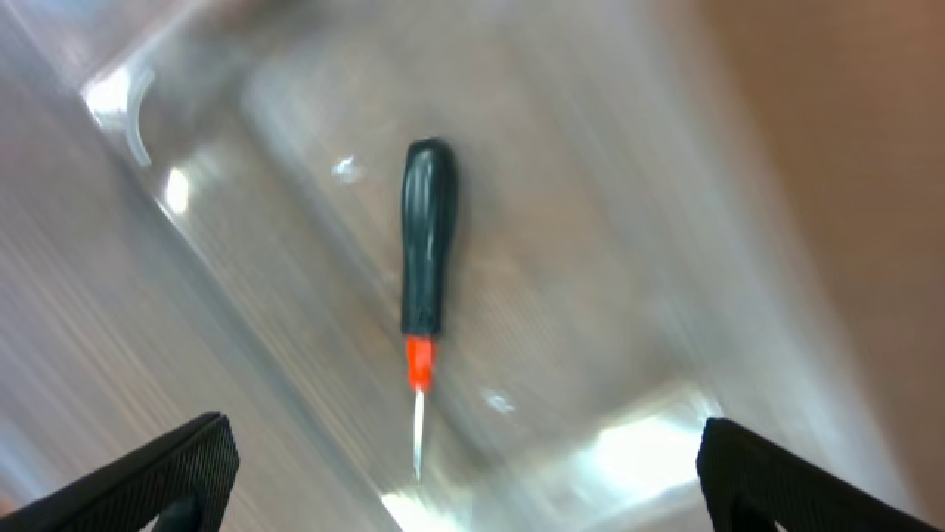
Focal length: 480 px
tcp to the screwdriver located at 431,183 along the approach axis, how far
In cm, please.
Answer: about 11.1 cm
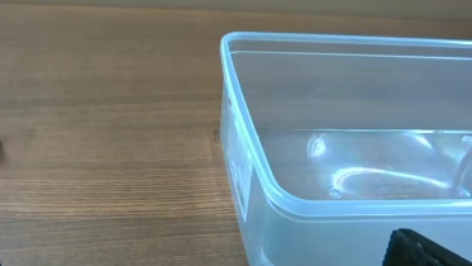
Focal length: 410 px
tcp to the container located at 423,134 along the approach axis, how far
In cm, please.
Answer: about 27.9 cm
